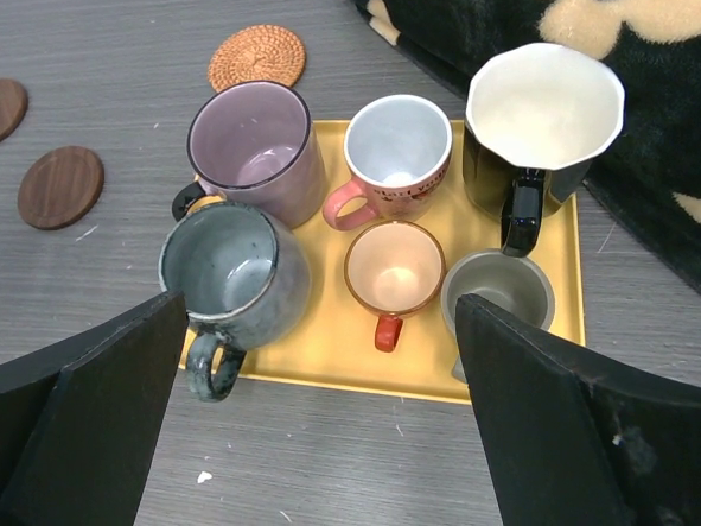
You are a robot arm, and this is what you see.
the tiny orange cup @ x=394, y=270 offset from gripper (L/R) (inches; count right as positive) ... +2.1
end effector tip to the tiny grey cup @ x=510, y=281 distance (inches) ... 8.0
forward TCP travel left to the yellow tray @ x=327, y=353 (inches) ... 3.1
end effector to the translucent purple mug axial (inches) ... 9.2
the translucent purple mug left-right offset relative to the gripper (inches; use signs: + is right) ... -2.3
the copper-pink lettered cup @ x=399, y=137 side-to-side offset relative to the gripper (inches; positive means right) ... +2.2
